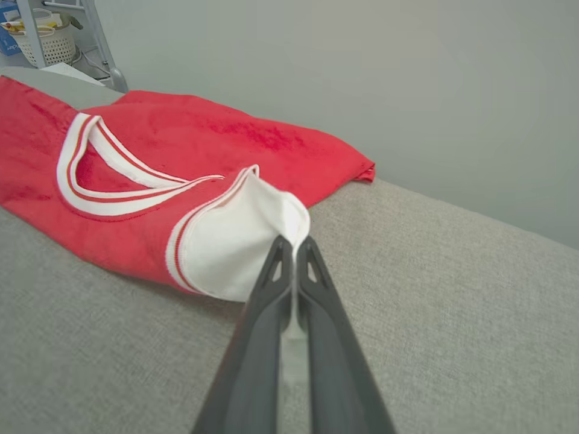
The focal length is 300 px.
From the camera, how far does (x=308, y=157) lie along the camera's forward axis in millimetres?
324

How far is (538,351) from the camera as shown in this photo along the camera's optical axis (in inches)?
8.21

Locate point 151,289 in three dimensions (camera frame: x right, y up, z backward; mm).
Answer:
(-98, -52, -208)

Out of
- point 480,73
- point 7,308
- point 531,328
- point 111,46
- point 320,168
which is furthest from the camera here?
point 111,46

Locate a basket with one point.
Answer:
[43,36]

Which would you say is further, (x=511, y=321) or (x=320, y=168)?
(x=320, y=168)

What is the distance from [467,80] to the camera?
15.33 inches

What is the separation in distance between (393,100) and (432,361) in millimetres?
381

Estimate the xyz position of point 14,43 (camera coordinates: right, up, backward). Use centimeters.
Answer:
(-130.7, 82.5, -130.8)

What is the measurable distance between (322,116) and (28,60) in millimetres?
1459

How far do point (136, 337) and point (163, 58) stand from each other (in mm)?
624

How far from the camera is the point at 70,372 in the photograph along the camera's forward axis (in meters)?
0.171

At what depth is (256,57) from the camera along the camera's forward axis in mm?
513

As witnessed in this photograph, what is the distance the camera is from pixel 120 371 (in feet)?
0.571

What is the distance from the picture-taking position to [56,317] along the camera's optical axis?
19.0cm

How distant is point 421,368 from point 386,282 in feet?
0.208

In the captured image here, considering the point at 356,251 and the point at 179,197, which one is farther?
the point at 356,251

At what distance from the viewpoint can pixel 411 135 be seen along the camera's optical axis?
0.476 meters
